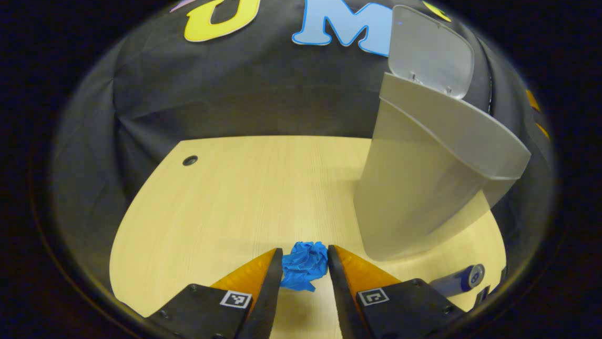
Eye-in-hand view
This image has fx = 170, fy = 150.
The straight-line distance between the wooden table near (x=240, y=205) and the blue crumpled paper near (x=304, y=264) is 10.7 in.
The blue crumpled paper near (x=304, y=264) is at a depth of 4.4 in.
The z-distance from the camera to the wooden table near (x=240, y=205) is 13.6 in.
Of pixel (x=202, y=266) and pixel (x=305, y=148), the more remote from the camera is pixel (x=305, y=148).
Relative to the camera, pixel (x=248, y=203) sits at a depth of 13.9 in.
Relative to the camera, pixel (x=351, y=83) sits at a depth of 19.1 in.
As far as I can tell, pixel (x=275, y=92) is 20.0 in from the camera.
